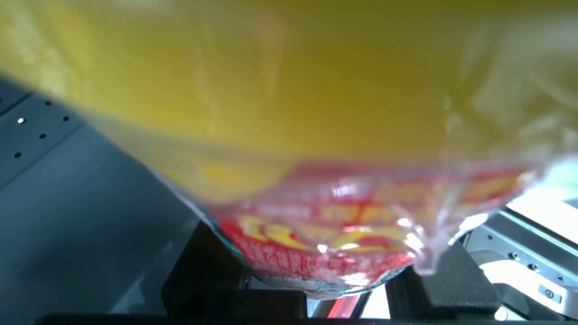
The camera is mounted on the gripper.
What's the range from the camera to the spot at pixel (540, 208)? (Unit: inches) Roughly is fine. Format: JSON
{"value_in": 15}
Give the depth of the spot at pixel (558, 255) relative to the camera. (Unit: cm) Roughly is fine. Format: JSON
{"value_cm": 39}
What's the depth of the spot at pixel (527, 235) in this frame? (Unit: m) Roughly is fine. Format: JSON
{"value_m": 0.39}
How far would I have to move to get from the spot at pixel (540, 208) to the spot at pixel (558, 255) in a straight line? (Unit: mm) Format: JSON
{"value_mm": 64}
